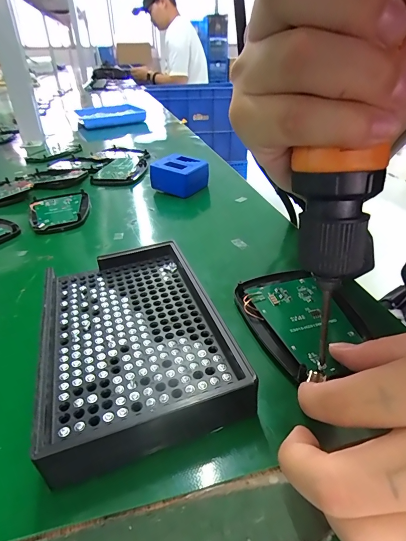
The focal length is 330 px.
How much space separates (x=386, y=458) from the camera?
3.76 inches

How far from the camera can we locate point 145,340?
0.18 m

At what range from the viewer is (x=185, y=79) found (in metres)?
2.14

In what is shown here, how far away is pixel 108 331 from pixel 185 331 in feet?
0.14

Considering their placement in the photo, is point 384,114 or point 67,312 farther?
point 67,312

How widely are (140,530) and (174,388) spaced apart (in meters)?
0.05

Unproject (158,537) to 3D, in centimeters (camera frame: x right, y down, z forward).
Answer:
(-1.6, 9.3, 11.6)

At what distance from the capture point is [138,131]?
851mm

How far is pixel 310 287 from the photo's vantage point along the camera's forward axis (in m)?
0.22

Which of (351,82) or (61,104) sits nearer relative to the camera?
(351,82)

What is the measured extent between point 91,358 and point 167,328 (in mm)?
42

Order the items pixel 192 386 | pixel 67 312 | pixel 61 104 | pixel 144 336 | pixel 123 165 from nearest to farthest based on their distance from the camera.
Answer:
pixel 192 386 < pixel 144 336 < pixel 67 312 < pixel 123 165 < pixel 61 104

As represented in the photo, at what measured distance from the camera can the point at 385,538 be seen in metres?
0.09

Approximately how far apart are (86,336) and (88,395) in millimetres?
40

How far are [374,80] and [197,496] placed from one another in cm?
15.4

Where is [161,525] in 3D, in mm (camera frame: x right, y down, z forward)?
(-15, 91, 119)

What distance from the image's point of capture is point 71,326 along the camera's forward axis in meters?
0.19

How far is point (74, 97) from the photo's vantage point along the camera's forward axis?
6.428 feet

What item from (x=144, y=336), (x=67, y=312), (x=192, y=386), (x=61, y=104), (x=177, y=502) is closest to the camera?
(x=177, y=502)

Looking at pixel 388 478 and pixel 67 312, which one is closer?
pixel 388 478

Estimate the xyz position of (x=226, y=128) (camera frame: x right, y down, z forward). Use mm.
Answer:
(123, -752, 1762)

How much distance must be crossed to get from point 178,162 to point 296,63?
308mm

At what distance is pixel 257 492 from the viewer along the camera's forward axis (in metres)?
0.13
